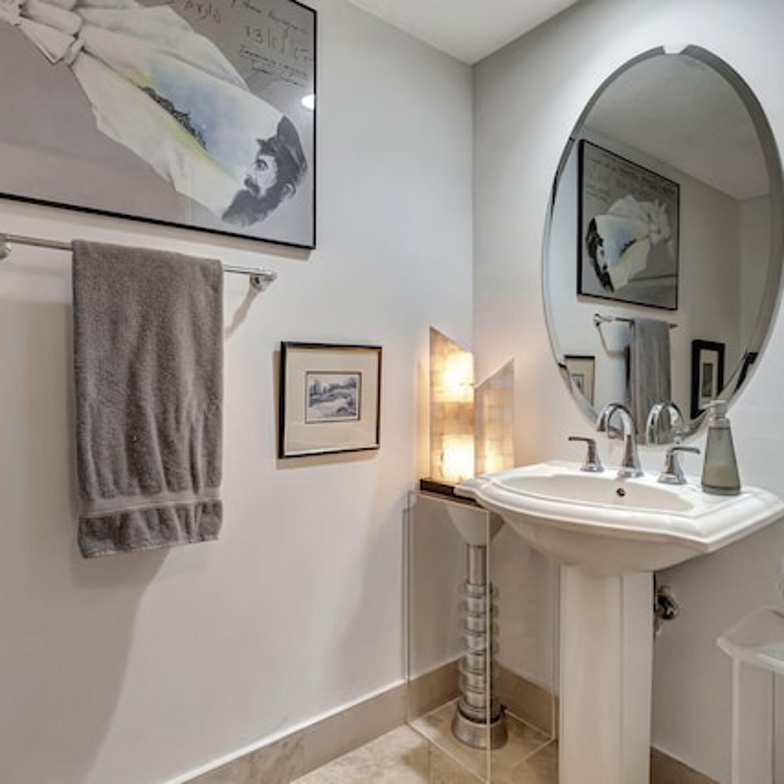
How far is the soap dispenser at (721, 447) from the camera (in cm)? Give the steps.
Edges: (721, 399), (721, 495)
Real size ≈ 22.4 cm
Size in the image = 495 - 399 = 96 px
Focal length ≈ 540 px
Depth = focal length * real size / size in the image = 540 * 22.4 / 96 = 126.0 cm
